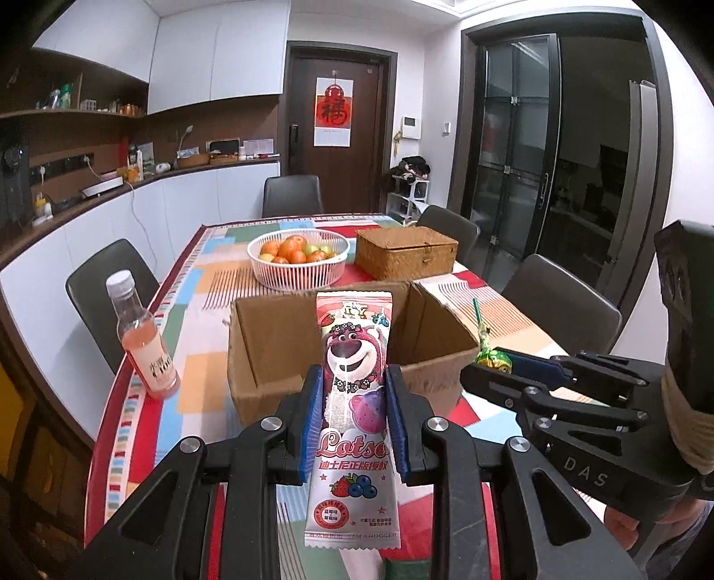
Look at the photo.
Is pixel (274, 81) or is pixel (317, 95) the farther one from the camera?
pixel (317, 95)
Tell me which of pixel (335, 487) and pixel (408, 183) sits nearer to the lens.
pixel (335, 487)
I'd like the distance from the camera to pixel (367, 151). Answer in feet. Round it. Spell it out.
eight feet
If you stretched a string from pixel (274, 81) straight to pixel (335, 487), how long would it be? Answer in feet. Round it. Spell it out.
seven feet
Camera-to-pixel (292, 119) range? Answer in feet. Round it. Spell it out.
six feet
